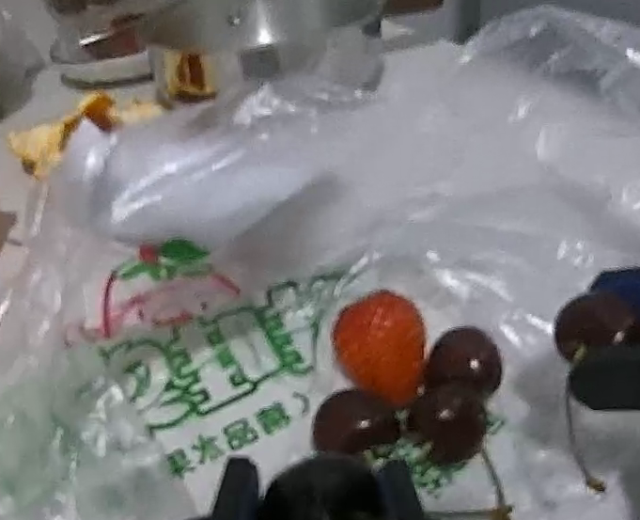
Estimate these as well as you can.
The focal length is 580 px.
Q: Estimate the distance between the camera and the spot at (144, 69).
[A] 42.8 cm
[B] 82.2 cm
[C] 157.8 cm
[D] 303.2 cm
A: A
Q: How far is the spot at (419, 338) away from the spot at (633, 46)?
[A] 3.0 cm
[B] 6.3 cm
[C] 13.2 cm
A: C
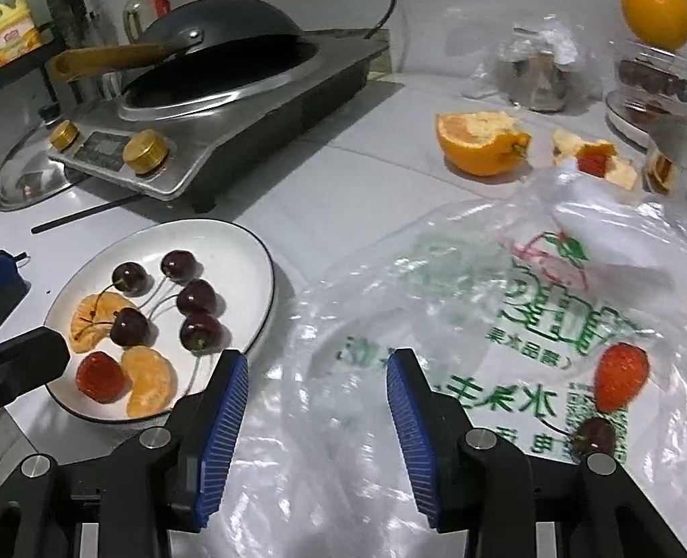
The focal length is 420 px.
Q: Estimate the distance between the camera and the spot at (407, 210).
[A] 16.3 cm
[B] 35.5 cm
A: B
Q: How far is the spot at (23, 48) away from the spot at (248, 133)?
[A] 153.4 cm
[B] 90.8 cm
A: B
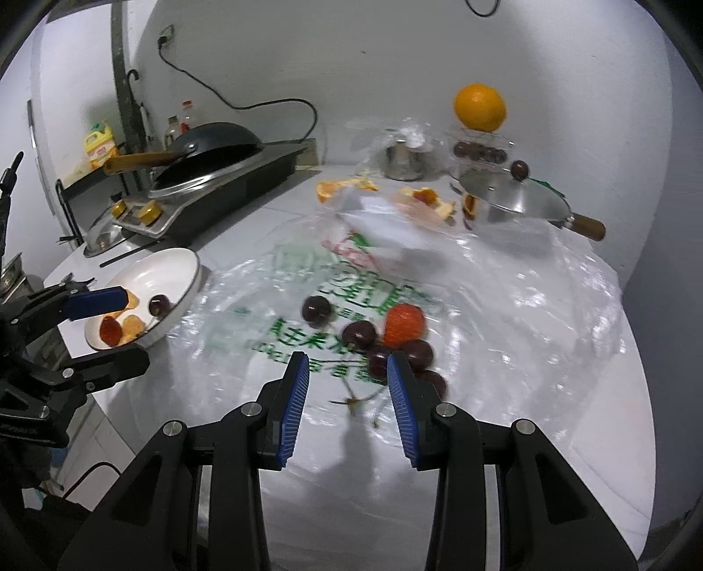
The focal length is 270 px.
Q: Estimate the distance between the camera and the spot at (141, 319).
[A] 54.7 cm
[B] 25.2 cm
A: B
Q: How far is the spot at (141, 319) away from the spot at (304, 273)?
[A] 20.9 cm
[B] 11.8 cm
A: A
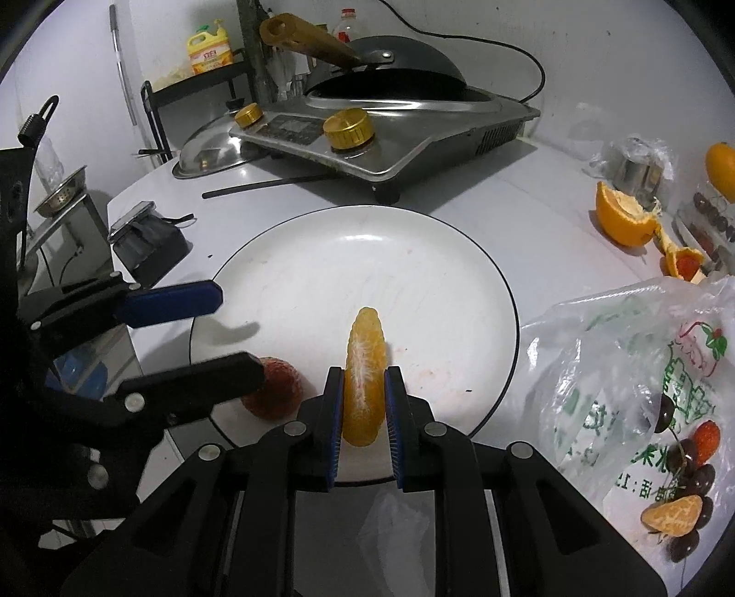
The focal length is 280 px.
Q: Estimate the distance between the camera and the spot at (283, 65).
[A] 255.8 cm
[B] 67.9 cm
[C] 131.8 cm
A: B
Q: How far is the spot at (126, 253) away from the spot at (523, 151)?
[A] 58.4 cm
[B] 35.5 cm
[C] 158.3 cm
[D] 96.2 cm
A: A
